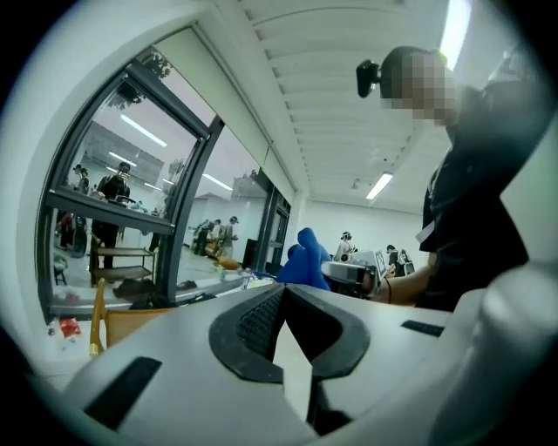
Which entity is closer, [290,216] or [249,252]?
[249,252]

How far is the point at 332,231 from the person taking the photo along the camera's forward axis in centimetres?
363.0

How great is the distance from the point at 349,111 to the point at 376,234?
3364mm

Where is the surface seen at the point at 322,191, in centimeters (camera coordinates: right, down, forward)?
(120.4, -92.7, 383.1)

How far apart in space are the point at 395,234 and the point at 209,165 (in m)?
4.788

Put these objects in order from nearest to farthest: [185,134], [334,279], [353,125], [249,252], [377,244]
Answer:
1. [334,279]
2. [185,134]
3. [353,125]
4. [249,252]
5. [377,244]

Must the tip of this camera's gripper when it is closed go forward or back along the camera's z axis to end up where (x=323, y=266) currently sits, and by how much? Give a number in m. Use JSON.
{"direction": "forward", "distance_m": 0.074}

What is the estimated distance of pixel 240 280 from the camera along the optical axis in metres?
1.855

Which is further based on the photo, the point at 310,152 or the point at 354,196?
the point at 354,196

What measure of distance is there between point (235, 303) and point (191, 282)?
1757 millimetres

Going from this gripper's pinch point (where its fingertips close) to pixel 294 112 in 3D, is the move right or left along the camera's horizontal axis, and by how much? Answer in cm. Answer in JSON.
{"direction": "right", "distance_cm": 17.0}

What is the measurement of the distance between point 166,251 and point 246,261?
1515 mm

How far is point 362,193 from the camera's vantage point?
3321mm

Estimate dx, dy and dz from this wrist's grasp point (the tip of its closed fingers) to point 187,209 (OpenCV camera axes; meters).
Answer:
(-0.749, -0.149, 0.780)

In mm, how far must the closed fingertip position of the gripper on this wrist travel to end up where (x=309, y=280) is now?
75

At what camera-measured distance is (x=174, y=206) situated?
32.51 inches

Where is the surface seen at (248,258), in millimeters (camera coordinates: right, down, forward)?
(-603, 662, 2285)

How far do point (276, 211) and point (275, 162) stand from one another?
99.3 cm

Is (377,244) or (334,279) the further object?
(377,244)

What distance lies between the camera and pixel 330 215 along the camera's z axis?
3.781 meters

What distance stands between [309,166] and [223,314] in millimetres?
3162

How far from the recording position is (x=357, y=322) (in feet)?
0.160

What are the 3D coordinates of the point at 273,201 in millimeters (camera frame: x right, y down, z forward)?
(-180, -403, 2598)

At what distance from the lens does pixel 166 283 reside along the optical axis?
757mm

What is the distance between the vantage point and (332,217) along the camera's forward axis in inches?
147.89

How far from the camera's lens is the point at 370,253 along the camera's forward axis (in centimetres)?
23.9

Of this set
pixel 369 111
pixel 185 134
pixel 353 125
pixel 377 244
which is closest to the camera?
pixel 185 134
